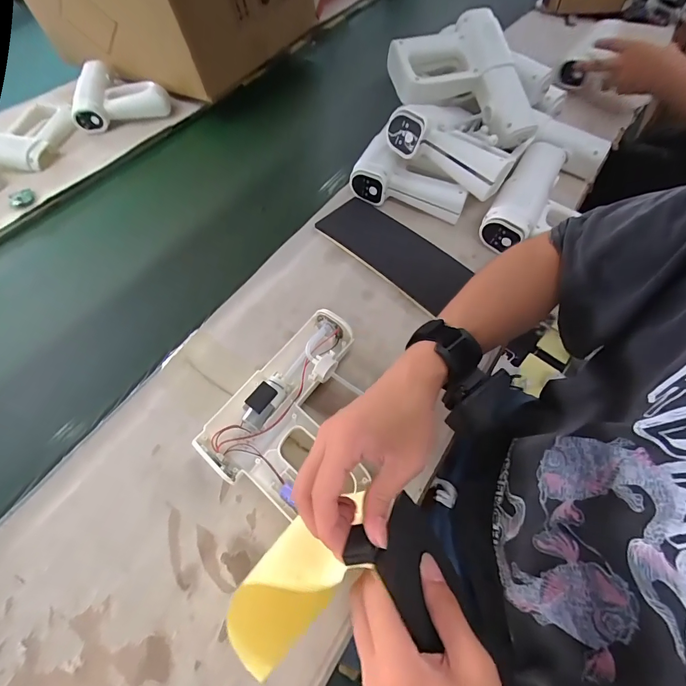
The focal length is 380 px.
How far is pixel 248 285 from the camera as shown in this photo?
0.544m

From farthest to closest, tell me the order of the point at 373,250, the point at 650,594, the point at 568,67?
the point at 568,67
the point at 373,250
the point at 650,594

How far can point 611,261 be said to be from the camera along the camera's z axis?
0.317m

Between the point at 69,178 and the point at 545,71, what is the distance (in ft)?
2.751

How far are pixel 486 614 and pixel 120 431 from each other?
45.6 centimetres

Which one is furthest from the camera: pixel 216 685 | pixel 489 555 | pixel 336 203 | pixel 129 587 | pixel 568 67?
pixel 568 67

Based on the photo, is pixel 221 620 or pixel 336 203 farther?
pixel 336 203

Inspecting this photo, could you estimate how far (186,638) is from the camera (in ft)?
1.146

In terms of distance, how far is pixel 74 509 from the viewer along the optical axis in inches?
15.74

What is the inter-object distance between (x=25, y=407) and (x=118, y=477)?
16.75 inches

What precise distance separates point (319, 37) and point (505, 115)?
1.756 ft

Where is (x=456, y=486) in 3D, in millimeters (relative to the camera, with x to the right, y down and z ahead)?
(157, 194, 528)

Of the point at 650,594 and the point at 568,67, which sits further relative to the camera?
the point at 568,67

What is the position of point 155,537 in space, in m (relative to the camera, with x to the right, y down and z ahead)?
(-0.188, 0.193, 0.390)

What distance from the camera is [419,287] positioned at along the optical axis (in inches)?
20.27

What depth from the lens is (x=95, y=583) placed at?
37.1 cm

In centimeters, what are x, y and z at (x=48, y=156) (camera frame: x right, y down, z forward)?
(-53.9, -34.2, 68.7)

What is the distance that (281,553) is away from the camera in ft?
0.950

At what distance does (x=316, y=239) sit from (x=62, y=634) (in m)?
0.524

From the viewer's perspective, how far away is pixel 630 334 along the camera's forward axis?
0.322 meters

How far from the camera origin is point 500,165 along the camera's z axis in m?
0.510

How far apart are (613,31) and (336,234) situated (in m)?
0.818

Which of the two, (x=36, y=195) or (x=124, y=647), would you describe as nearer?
(x=124, y=647)
